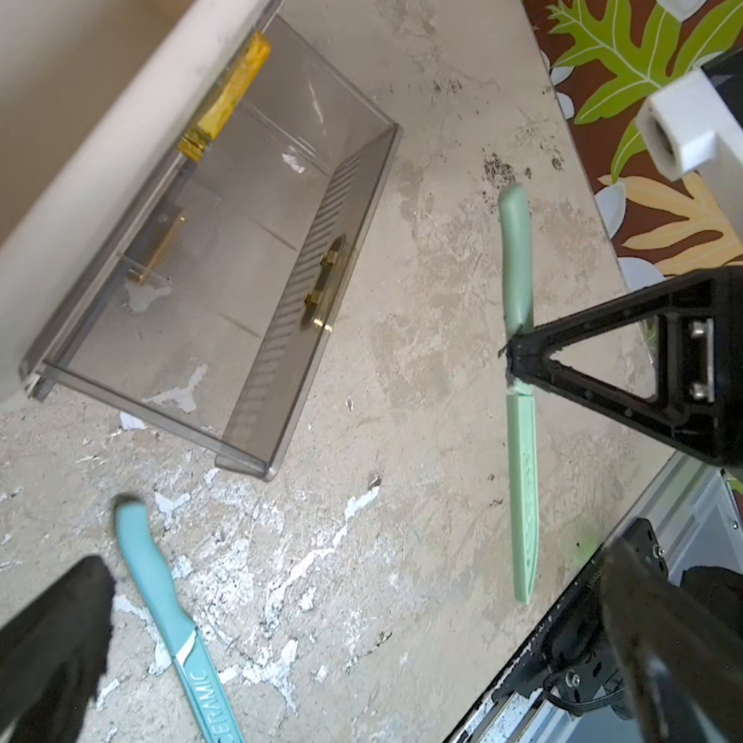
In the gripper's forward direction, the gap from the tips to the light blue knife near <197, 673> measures 11cm.
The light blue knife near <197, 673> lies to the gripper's left.
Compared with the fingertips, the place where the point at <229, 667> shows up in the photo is lower.
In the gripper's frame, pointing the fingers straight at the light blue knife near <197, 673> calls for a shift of 10cm left and 24cm down.
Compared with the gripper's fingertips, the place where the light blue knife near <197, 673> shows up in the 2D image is lower.
